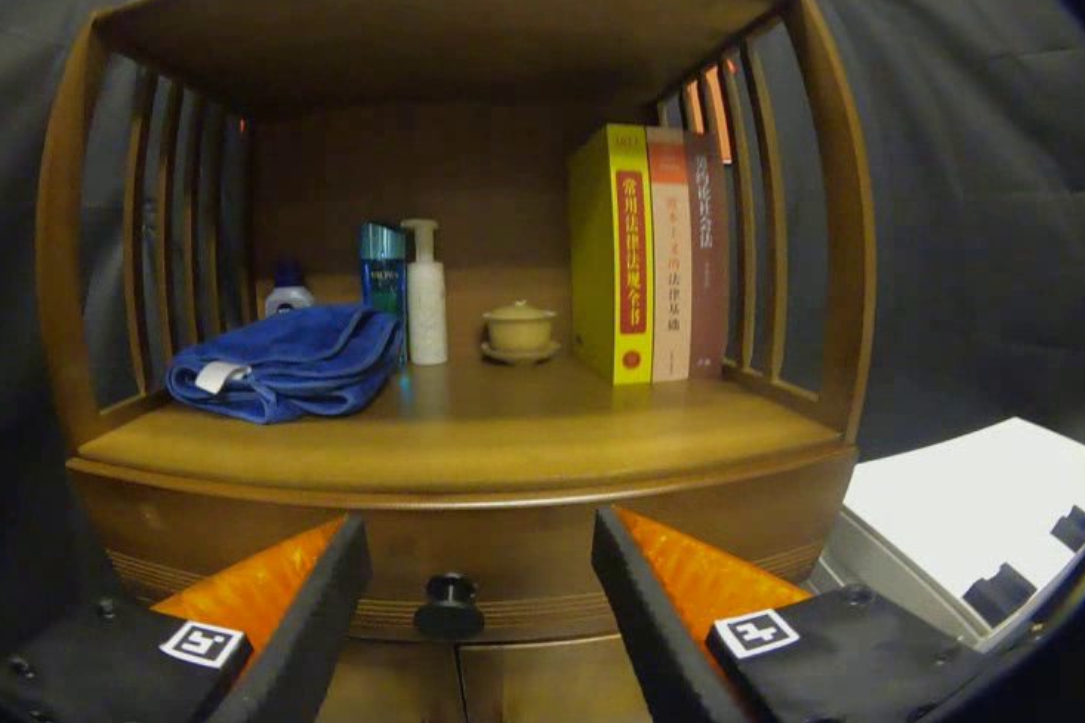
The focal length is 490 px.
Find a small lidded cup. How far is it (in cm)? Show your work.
Position in the image: (520, 331)
Endpoints: (481, 333), (554, 333)
Apparent size = 554 - 481 = 73 px
Physical size ≈ 8.7 cm
Depth = focal length · physical size / apparent size = 490 · 8.7 / 73 = 58.4 cm
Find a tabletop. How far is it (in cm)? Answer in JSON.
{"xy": [468, 434], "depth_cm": 35.4}
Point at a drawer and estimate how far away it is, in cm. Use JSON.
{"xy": [468, 544], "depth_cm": 26.2}
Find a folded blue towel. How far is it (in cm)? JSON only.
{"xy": [290, 359], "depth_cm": 39.1}
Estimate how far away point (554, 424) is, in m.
0.367
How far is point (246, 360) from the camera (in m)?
0.394
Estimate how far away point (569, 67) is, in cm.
50.2
